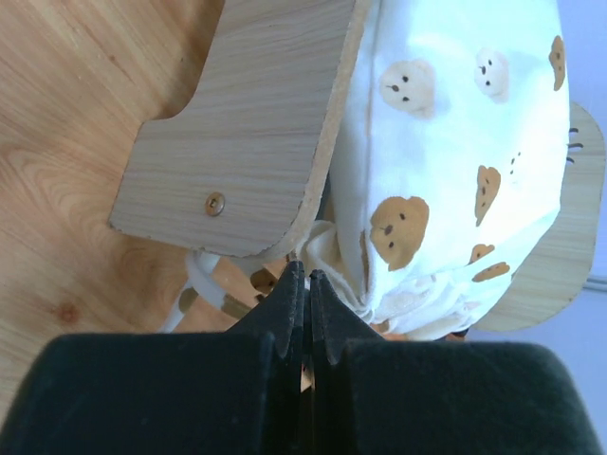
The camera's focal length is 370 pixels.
1. Is the gap between the camera and the spot at (137,123) smaller than 370 millimeters? Answer in JSON.
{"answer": true}
2. Has the spot at (325,90) got more than 90 millimeters of space between it and the camera? Answer in JSON.
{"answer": true}
3. How far is the spot at (377,230) to the footboard located at (238,142), in mm? Answer in JSON.
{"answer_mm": 82}
4. How far off is the footboard located at (238,142) from whoever took this picture, in mm? Answer in JSON.
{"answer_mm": 186}
5. How far off is the spot at (344,35) from the spot at (137,123), in mm? Answer in JSON.
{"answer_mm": 152}
